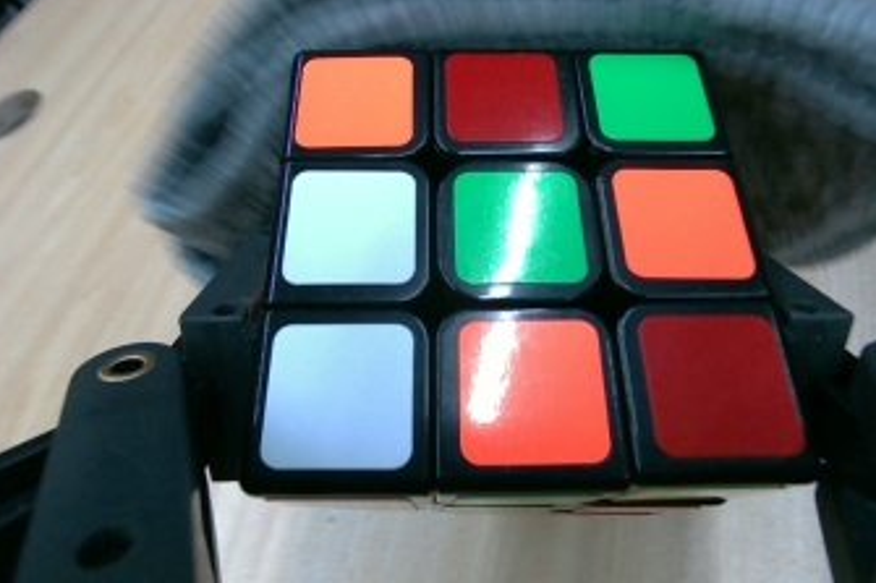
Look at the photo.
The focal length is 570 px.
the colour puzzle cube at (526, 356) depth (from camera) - 0.07 m
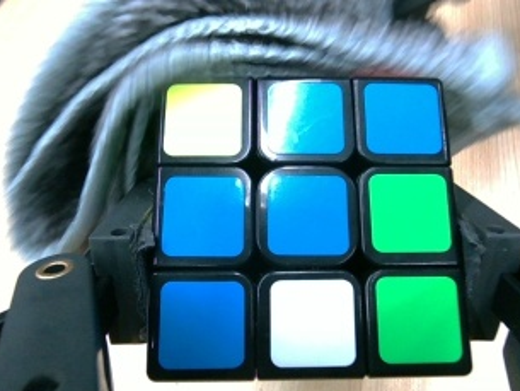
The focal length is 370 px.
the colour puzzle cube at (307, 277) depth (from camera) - 0.08 m
